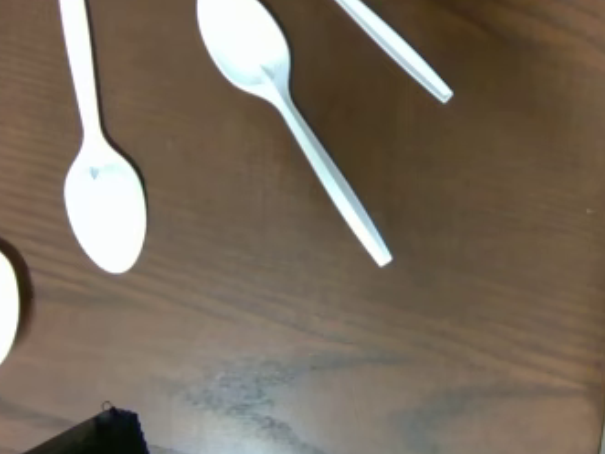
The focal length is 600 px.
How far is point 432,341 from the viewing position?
1.017ft

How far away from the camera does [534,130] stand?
31.4cm

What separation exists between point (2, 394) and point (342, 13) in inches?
10.15

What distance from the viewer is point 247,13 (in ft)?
1.044

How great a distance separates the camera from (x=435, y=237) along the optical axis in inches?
12.33

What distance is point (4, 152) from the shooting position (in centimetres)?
32.7

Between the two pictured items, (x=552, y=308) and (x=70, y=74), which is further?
(x=70, y=74)

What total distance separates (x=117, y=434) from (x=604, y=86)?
315mm

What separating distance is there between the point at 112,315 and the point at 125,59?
0.429 feet

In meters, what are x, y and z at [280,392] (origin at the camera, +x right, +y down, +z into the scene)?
(-0.010, 0.085, 0.313)

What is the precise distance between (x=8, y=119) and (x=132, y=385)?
5.77 inches

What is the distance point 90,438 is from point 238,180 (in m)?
0.238

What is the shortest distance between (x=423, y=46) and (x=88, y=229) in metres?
0.198

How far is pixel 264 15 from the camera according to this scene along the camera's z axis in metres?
0.318

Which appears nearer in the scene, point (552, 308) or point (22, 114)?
point (552, 308)

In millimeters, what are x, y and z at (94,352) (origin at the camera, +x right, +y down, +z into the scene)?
(-101, 63, 319)

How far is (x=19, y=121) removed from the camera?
0.328 meters

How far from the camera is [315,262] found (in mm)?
316

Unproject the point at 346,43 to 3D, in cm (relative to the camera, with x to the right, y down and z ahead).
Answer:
(2.4, -9.9, 32.2)

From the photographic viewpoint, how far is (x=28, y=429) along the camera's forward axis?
1.046 ft
